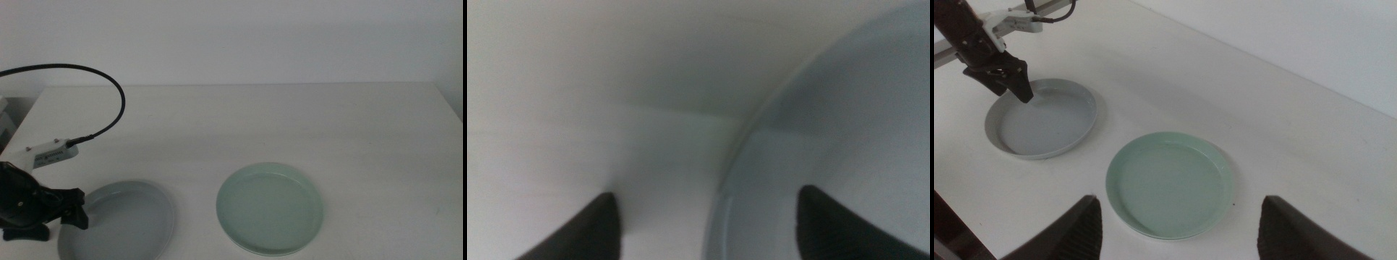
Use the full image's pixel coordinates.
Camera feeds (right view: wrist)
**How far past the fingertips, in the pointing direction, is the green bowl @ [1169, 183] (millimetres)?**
About 331 mm.

